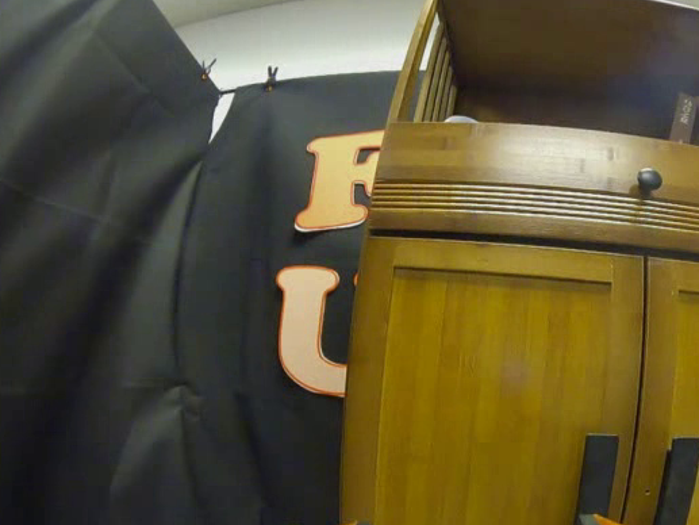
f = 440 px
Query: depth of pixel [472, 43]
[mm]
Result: 765
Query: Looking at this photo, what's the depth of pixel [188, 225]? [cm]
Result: 108.1
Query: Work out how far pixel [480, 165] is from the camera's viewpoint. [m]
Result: 0.431
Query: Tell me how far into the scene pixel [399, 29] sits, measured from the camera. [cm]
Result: 121.5
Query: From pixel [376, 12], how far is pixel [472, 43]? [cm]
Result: 71.2
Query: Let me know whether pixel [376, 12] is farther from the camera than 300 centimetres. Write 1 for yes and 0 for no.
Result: 0
